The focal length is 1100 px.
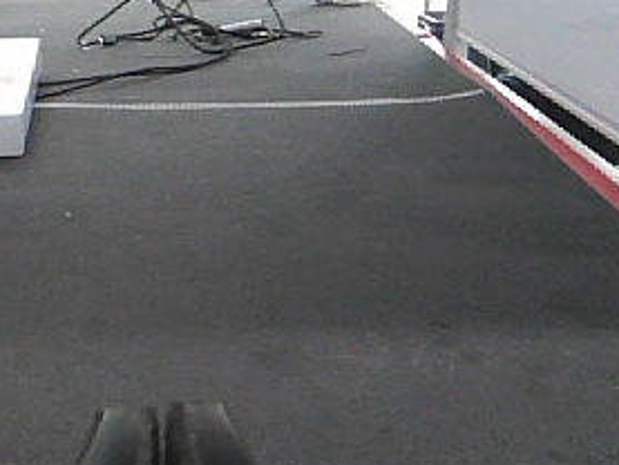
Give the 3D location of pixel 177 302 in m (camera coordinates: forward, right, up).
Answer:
(0.732, -0.088, -0.047)

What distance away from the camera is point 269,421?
573 mm

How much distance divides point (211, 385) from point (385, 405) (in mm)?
95

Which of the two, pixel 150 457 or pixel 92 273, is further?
pixel 92 273

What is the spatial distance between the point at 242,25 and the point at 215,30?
0.286ft

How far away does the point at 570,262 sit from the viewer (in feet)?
2.685

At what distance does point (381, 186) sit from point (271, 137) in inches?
8.68

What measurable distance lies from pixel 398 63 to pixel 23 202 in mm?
846

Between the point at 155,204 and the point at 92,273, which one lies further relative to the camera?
the point at 155,204

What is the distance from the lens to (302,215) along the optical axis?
3.030 ft

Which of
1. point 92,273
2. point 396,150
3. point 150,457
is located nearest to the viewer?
point 150,457

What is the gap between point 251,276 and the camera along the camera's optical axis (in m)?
0.781

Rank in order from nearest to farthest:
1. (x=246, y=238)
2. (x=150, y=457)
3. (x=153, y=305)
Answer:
(x=150, y=457)
(x=153, y=305)
(x=246, y=238)

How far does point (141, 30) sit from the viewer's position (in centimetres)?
213.1

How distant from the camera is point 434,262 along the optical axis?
817 millimetres

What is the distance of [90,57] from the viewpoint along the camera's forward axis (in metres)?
1.782

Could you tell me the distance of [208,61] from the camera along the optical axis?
1.714 meters

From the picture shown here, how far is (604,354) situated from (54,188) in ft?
1.752

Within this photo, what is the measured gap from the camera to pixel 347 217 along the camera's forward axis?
918mm

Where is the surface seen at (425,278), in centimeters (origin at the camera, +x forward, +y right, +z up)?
(78.6, 7.9, -3.2)

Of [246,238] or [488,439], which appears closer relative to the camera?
[488,439]

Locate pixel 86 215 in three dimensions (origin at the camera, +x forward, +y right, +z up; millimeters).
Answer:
(918, -188, 14)

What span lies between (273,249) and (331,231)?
6.4cm
